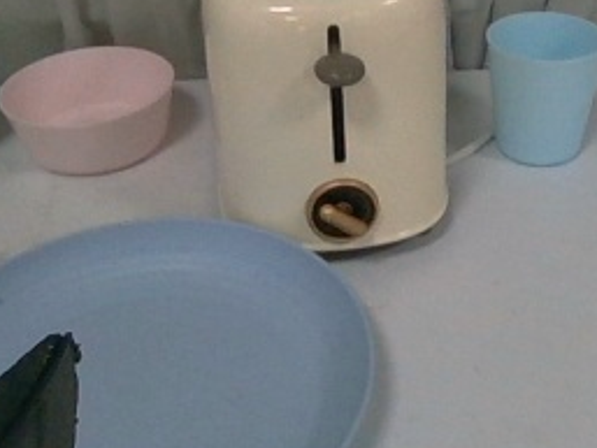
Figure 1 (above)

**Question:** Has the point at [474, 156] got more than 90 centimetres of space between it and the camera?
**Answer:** No.

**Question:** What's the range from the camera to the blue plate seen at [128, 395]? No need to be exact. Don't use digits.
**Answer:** Forty-six centimetres.

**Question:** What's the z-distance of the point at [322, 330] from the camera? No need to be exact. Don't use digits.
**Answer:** Forty-eight centimetres.

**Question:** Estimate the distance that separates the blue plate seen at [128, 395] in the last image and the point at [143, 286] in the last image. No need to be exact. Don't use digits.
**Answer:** Eight centimetres.

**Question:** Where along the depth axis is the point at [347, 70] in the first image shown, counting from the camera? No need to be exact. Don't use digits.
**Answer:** Forty-five centimetres.

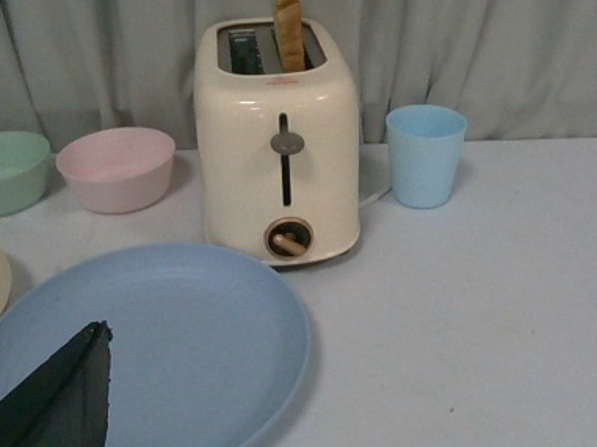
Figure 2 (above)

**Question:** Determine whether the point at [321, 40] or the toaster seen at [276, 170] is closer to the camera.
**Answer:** The toaster seen at [276, 170].

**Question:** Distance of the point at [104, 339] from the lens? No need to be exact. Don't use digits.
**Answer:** Ten centimetres.

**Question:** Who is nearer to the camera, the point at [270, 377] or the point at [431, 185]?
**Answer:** The point at [270, 377].

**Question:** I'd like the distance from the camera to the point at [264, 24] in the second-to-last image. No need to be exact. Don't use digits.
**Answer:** Forty-five centimetres.

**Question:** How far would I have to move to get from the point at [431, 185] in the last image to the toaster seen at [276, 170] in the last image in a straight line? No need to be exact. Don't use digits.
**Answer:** Nineteen centimetres.

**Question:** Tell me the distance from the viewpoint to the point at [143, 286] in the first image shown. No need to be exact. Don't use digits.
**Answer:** Fifty-two centimetres.

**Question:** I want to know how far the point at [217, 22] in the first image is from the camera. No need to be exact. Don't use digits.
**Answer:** Forty-seven centimetres.

